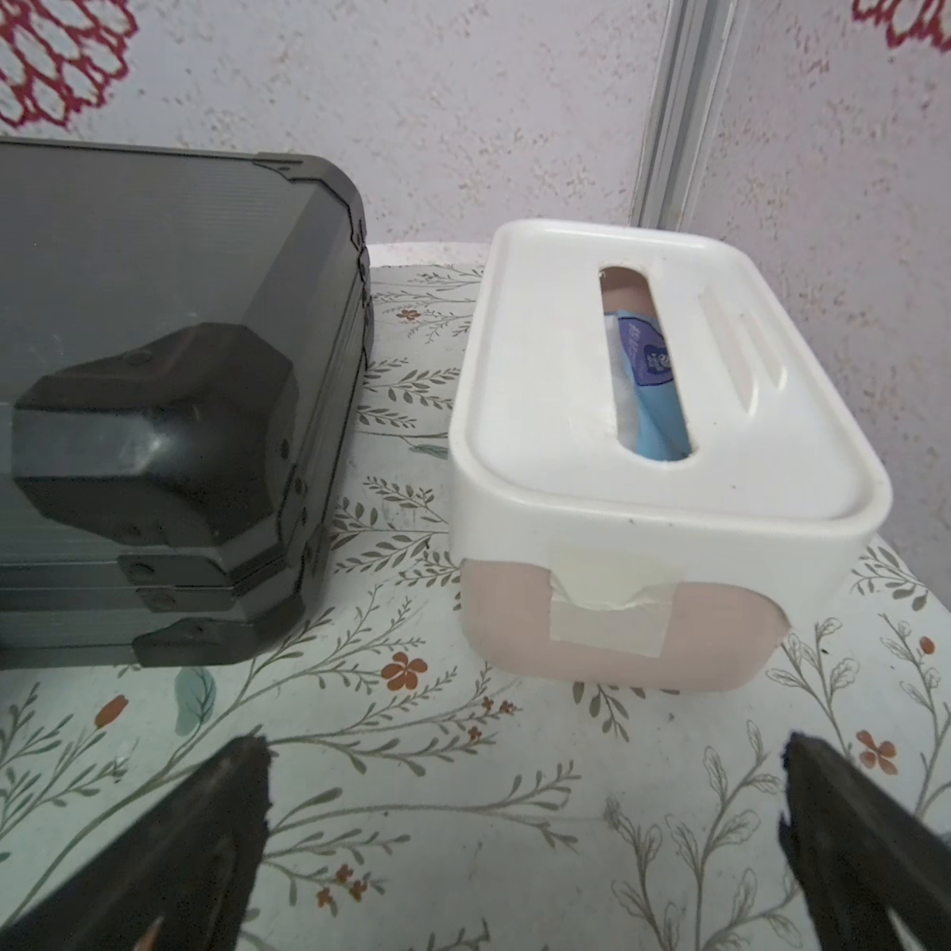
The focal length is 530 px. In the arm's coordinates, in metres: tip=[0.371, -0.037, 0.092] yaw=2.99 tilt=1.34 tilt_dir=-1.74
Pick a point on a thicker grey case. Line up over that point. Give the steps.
Thicker grey case: pixel (19, 330)
Going straight down, the gripper lands at: (513, 907)
Error right in the image: about -0.150 m
Error up in the image: about 0.099 m
Image right, in the arm's axes = (cos(yaw), sin(yaw)) = (cos(2.99), sin(2.99)) = (-0.989, 0.151)
Image up, in the arm's axes = (-sin(yaw), cos(yaw)) = (-0.151, -0.989)
Move = error right * image right + error up * image up = -0.150 * (-0.989, 0.151) + 0.099 * (-0.151, -0.989) = (0.133, -0.121) m
Goal = tip + move = (0.371, -0.037) + (0.133, -0.121) = (0.504, -0.158) m
Distance to move = sqrt(0.133^2 + (-0.121)^2) = 0.180 m
Lined up already (within 0.02 m)? 0.180 >= 0.02, so no
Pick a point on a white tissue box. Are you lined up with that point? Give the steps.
White tissue box: pixel (663, 413)
Going straight down, the gripper lands at: (513, 907)
Error right in the image: about 0.045 m
Error up in the image: about 0.115 m
Image right, in the arm's axes = (cos(yaw), sin(yaw)) = (cos(2.99), sin(2.99)) = (-0.989, 0.151)
Image up, in the arm's axes = (-sin(yaw), cos(yaw)) = (-0.151, -0.989)
Move = error right * image right + error up * image up = 0.045 * (-0.989, 0.151) + 0.115 * (-0.151, -0.989) = (-0.062, -0.107) m
Goal = tip + move = (0.371, -0.037) + (-0.062, -0.107) = (0.309, -0.144) m
Distance to move = sqrt((-0.062)^2 + (-0.107)^2) = 0.124 m
Lined up (within 0.02 m)? 0.124 >= 0.02, so no
